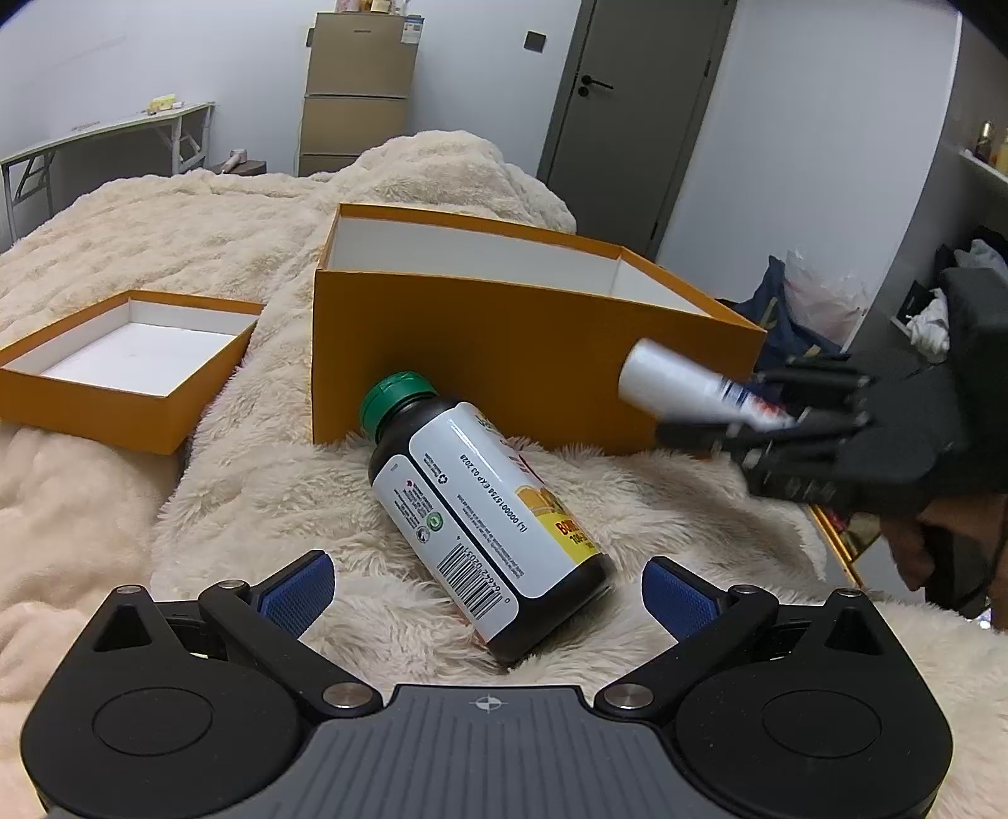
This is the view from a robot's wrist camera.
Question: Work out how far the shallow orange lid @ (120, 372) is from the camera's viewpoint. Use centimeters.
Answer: Estimated at 38.9 cm.

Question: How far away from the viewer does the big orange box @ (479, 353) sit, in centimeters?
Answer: That's 24.2 cm.

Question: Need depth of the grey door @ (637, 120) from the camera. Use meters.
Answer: 1.895 m, roughly.

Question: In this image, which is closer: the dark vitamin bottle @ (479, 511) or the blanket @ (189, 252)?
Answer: The dark vitamin bottle.

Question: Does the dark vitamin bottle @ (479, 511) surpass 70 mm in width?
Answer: No.

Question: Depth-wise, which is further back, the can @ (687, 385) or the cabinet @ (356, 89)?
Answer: Farther: the cabinet

